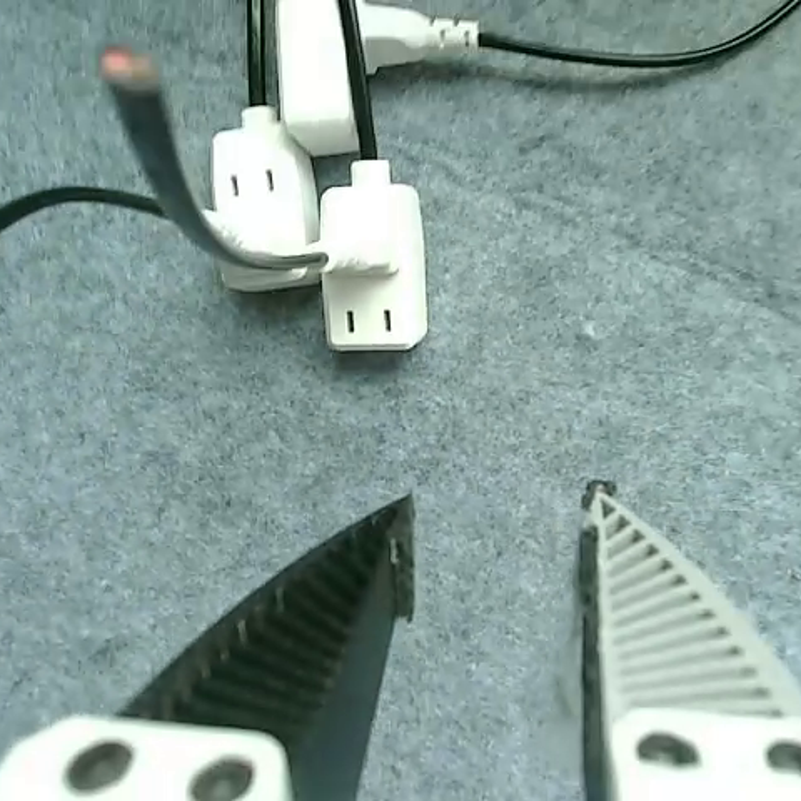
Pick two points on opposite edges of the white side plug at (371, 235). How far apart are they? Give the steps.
Real span ≈ 5.7 cm
Edge pixels: (368, 162), (377, 349)
Apparent span = √((377 − 368)² + (349 − 162)²) = 187 px
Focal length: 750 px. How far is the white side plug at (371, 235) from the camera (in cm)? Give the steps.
Depth = focal length × real span / apparent span = 750 × 5.7 / 187 = 22.9 cm
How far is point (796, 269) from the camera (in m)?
0.225
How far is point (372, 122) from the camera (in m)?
0.231
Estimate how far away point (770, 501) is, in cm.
23.1
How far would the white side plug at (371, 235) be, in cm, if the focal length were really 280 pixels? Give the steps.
Depth = focal length × real span / apparent span = 280 × 5.7 / 187 = 8.5 cm
